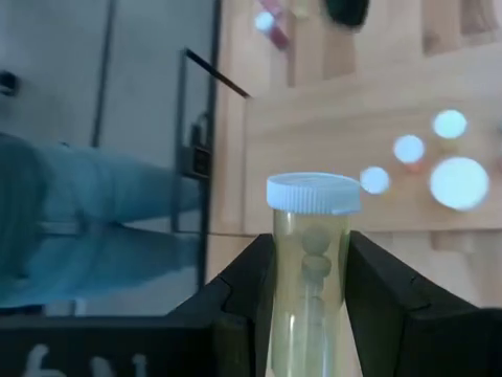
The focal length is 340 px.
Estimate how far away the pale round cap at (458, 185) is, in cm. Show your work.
Physical size ≈ 4.6 cm
Edges: (451, 208), (468, 158)
Apparent size = √((468 − 451)² + (208 − 158)²) = 53 px
Distance = focal length × physical size / apparent size = 340 × 4.6 / 53 = 29.5 cm
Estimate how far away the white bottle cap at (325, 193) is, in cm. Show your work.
Physical size ≈ 2.6 cm
Edges: (267, 193), (359, 193)
Apparent size = 359 − 267 = 92 px
Distance = focal length × physical size / apparent size = 340 × 2.6 / 92 = 9.6 cm
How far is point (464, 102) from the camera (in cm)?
36.4
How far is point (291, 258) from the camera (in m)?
0.095
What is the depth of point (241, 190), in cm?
52.2
